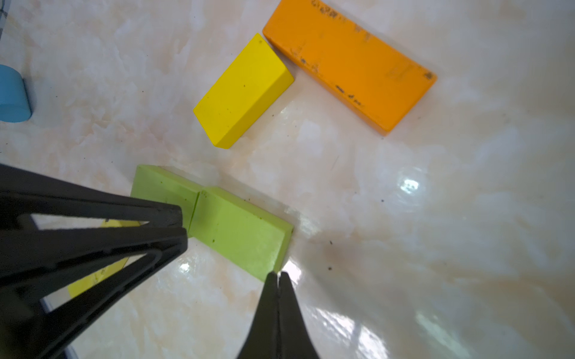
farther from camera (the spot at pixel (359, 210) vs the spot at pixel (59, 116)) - The spot at pixel (59, 116).
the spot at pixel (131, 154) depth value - 17.3 centimetres.
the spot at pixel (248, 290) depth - 12.8 centimetres.
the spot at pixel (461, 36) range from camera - 9.5 centimetres.
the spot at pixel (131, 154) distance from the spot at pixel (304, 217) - 15.9 centimetres.
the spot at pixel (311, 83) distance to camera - 11.9 centimetres.
